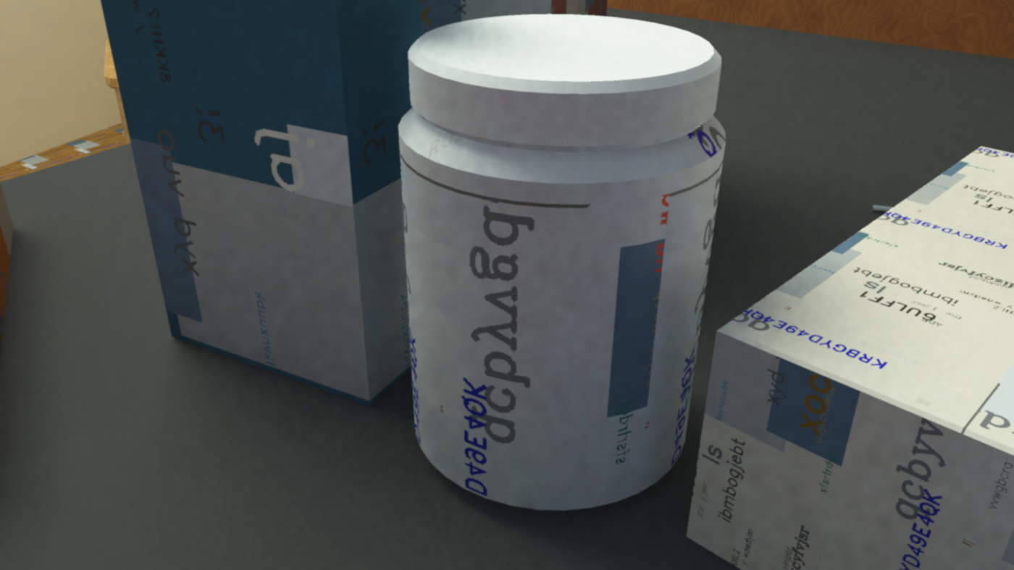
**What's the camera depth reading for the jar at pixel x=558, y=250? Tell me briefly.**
Somewhere near 7.2 inches.

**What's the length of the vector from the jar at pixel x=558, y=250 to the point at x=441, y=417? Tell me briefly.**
2.5 inches or so.

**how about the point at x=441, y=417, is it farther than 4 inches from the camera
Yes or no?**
Yes

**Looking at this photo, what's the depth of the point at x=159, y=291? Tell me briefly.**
Depth: 13.1 inches.

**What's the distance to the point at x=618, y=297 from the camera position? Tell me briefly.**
That's 7.5 inches.

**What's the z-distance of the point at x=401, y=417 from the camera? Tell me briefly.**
It's about 10.3 inches away.

